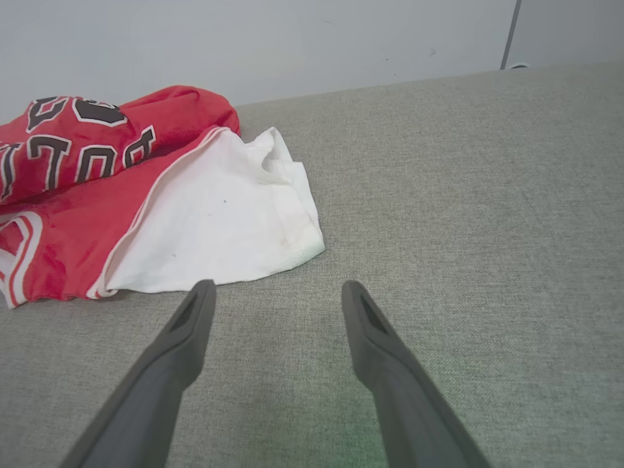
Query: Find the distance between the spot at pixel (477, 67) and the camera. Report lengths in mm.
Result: ~524 millimetres
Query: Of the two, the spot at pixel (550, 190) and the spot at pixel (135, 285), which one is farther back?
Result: the spot at pixel (550, 190)
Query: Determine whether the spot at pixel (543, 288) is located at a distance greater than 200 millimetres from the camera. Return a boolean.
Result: false
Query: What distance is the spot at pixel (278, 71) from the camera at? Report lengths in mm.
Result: ~519 millimetres
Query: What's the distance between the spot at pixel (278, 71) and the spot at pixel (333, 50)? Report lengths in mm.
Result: ~91 millimetres
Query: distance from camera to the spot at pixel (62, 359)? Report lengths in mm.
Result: ~160 millimetres
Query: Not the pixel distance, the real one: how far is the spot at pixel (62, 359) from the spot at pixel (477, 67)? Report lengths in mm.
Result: ~627 millimetres
